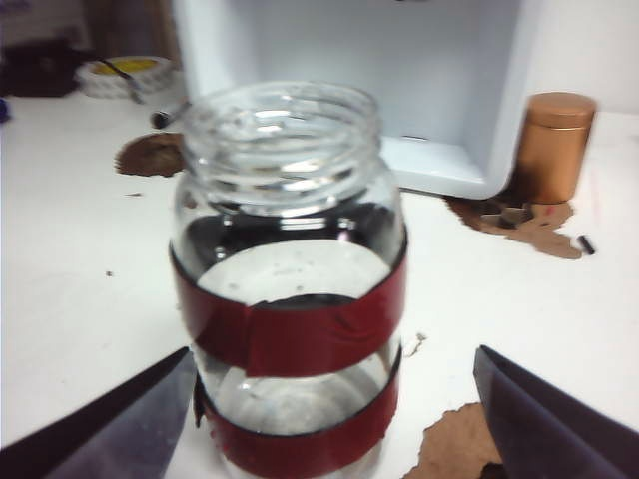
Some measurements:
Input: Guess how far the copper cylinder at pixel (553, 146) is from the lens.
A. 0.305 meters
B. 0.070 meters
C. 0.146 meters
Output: A.
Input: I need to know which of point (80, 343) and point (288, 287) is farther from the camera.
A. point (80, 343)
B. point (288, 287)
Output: A.
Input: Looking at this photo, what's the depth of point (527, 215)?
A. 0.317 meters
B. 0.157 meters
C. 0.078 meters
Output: A.
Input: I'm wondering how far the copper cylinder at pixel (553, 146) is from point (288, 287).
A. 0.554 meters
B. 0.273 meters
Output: B.
